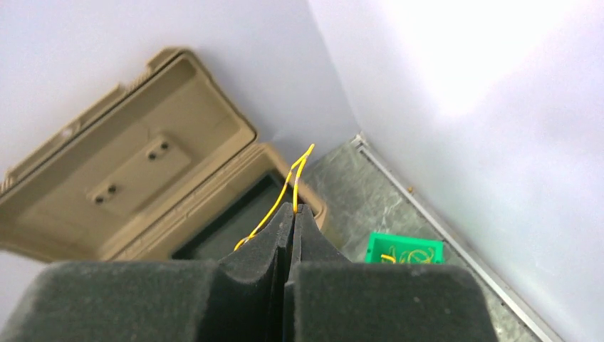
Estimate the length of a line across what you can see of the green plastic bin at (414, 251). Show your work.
Physical size ≈ 12.0 cm
Edges: (368, 247), (442, 248)
Size in the image = √((442 - 368)² + (248 - 247)²) = 74 px
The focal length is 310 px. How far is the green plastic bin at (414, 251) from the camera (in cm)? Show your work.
Distance from the camera = focal length × physical size / size in the image = 310 × 12.0 / 74 = 50.3 cm
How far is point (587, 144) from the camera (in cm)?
21.3
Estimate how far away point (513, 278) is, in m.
0.49
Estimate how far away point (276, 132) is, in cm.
68.6
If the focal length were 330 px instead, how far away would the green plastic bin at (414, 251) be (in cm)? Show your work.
Distance from the camera = focal length × physical size / size in the image = 330 × 12.0 / 74 = 53.5 cm
